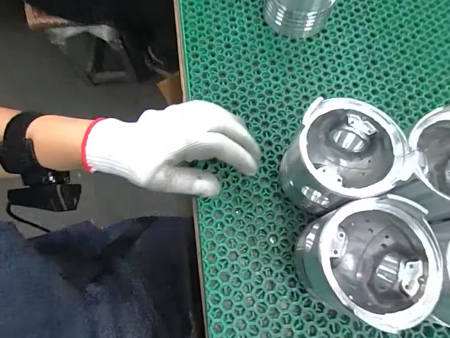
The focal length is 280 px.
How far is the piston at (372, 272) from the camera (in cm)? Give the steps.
Opposite edges: (294, 263), (449, 263)
Actual size ≈ 12.8 cm
Apparent size = 449 - 294 = 155 px
Distance = focal length · actual size / apparent size = 280 · 12.8 / 155 = 23.1 cm
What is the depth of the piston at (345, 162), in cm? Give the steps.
Opposite edges: (279, 167), (412, 167)
Actual size ≈ 12.4 cm
Apparent size = 412 - 279 = 133 px
Distance = focal length · actual size / apparent size = 280 · 12.4 / 133 = 26.1 cm
